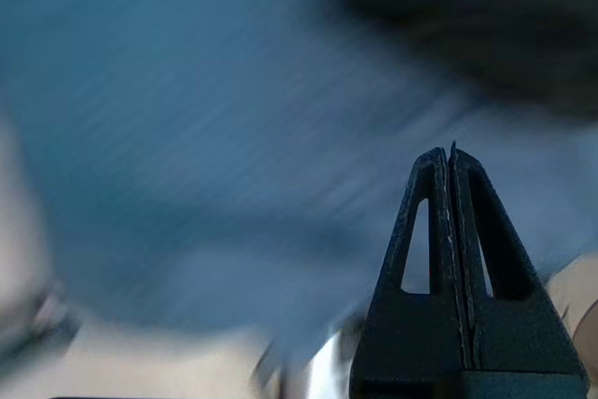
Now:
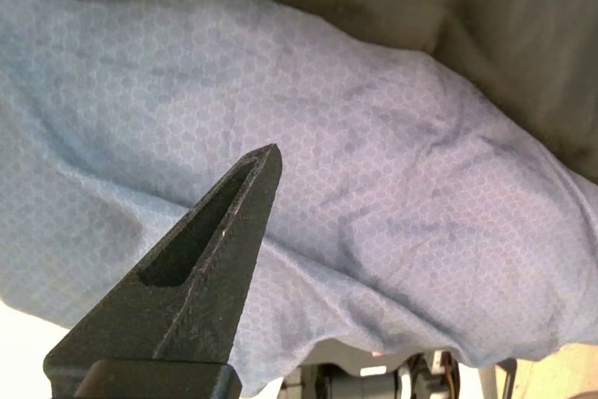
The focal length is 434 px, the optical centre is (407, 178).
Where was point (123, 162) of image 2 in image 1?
[140, 212]
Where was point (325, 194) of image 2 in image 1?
[317, 192]
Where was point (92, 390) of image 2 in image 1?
on the gripper
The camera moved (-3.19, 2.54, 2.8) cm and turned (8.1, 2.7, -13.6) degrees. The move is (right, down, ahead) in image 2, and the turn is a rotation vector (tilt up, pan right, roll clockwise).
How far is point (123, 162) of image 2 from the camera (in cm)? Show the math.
Same point in image 1: (140, 212)
Lens distortion: small
Corrected for the turn = (140, 212) rotated by (-8.1, -2.7, 13.6) degrees = (100, 207)
Disparity in y = 207 - 162 = 45 px
Pixels from centre = 207 - 178 = 29 px
Depth = (focal length · move down - pixels from centre · move ahead) / disparity = (434 · 2.54 - 29 · 2.8) / 45 = (1102.36 - 81.2) / 45 = 1021.16 / 45 = 22.7 cm
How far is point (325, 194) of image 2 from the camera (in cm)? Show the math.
Same point in image 1: (317, 192)
Lens distortion: small
Corrected for the turn = (317, 192) rotated by (-8.1, -2.7, 13.6) degrees = (286, 229)
Disparity in x = 286 - 325 = -39 px
Pixels from centre = 286 - 407 = -121 px
Depth = (focal length · move right - pixels from centre · move ahead) / disparity = (434 · (-3.19) - (-121) · 2.8) / (-39) = (-1384.46 - (-338.8)) / (-39) = -1045.66 / (-39) = 26.8 cm
